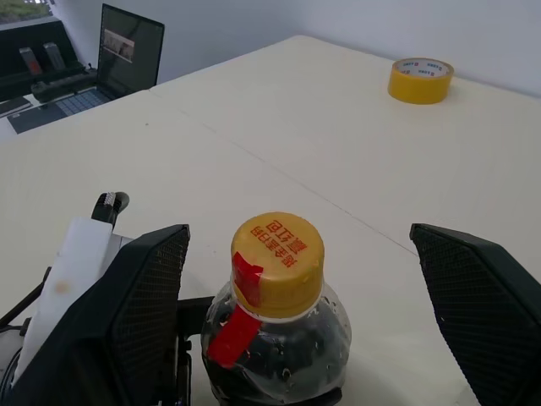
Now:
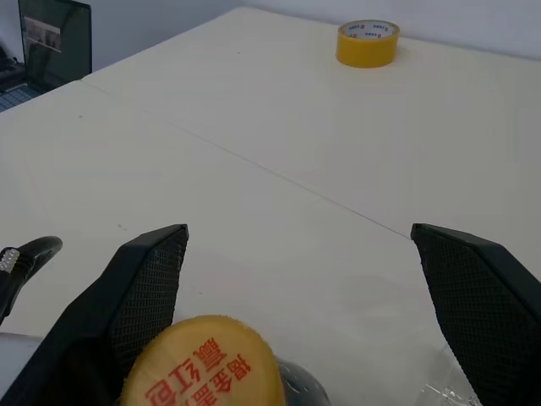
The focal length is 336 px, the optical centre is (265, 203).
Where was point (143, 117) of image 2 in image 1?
[201, 130]
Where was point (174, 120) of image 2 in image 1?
[229, 135]
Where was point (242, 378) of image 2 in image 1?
moved
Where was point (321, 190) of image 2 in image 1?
[362, 216]
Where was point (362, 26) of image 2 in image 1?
[416, 64]
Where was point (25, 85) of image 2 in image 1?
[95, 88]
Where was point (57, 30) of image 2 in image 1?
[132, 43]
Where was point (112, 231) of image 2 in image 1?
hidden
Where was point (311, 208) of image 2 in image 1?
[350, 231]
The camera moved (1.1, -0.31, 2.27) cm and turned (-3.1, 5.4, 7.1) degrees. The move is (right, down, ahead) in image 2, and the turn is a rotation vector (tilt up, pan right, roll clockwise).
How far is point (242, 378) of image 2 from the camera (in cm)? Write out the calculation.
Match in image 1: it moved, so can't triangulate
Estimated depth ≈ 6.4 cm
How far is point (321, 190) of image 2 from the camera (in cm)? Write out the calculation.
Match in image 1: (362, 216)
Lens distortion: small
With the camera's turn undone = (362, 216) rotated by (3.1, -5.4, -7.1) degrees = (328, 188)
Parallax in x = 328 − 321 = 7 px, too small to triangulate
Estimated depth ≈ 31.2 cm
